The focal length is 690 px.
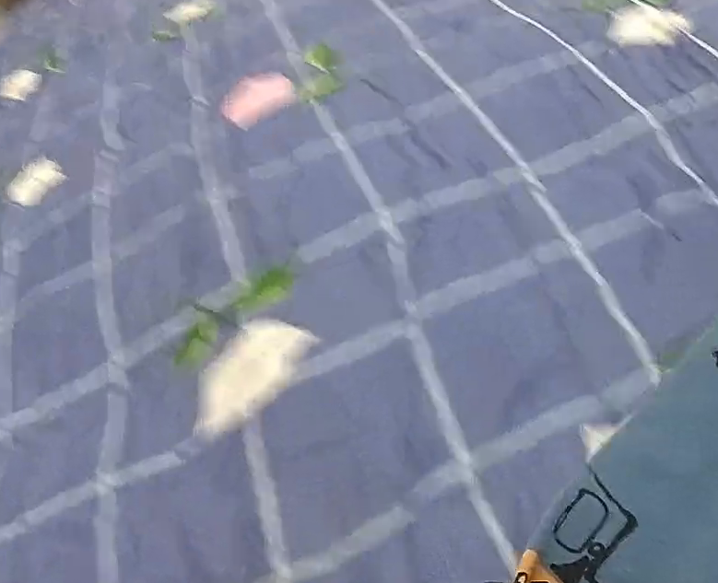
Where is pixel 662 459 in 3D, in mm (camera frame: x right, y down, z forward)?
(87, 47, 180)

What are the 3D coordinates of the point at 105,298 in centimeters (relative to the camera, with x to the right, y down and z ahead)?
(-12.3, -0.1, 31.9)

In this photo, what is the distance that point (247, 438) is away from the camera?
236mm

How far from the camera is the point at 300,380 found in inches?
9.61

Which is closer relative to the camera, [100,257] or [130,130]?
[100,257]

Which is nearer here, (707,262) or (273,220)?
(707,262)

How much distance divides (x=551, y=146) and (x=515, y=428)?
148mm

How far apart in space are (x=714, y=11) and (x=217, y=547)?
1.211ft

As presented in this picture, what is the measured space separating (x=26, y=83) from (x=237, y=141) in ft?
1.230

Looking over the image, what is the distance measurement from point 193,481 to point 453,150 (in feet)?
0.598

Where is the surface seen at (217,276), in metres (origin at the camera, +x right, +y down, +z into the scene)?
(-0.062, -0.008, 0.298)

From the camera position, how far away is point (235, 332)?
0.891 feet

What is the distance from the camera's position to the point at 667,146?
28.0 cm

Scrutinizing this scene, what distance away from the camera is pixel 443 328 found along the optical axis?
0.785ft

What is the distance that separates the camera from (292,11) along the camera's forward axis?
1.583 ft

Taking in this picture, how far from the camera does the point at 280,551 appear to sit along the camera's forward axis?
0.204m

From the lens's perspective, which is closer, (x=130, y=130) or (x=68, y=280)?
(x=68, y=280)

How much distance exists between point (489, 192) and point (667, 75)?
0.126 m

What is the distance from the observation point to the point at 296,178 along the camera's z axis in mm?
330

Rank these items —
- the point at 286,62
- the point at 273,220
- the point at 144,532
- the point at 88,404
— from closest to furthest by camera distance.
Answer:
the point at 144,532
the point at 88,404
the point at 273,220
the point at 286,62

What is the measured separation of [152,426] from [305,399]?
0.217ft

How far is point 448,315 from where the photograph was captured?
0.243m

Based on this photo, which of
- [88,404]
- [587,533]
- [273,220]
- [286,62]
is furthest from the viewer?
[286,62]
